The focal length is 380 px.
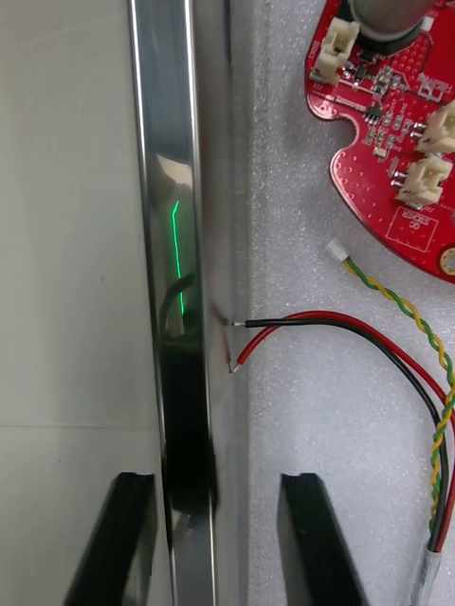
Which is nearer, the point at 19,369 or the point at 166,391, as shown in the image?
the point at 166,391

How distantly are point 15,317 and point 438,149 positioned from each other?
12.0cm

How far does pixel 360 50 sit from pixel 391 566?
0.146 m

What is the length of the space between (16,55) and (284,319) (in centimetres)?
9.8

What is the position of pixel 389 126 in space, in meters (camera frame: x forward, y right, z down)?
(0.077, 0.035, -0.037)

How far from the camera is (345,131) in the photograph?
0.090 metres

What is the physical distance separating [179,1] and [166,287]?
50 millimetres

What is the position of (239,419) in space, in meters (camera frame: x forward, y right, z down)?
(0.110, 0.006, 0.035)

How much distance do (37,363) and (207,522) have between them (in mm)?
71

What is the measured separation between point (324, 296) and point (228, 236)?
30 millimetres

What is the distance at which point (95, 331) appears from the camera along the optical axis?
114 millimetres

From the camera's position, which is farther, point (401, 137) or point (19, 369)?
point (19, 369)

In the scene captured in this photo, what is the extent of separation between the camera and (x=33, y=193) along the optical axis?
0.343 ft

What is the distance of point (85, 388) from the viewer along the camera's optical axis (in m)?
0.119

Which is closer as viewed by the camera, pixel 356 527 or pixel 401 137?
pixel 401 137

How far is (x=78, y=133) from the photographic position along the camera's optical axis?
99 mm

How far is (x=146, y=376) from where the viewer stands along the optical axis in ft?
0.381

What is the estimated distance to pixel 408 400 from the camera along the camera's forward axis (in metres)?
0.105

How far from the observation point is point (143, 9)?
6.4 centimetres

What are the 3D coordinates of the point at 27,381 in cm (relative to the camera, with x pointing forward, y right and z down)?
(12.1, -6.3, 2.6)

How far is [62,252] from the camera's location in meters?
0.108
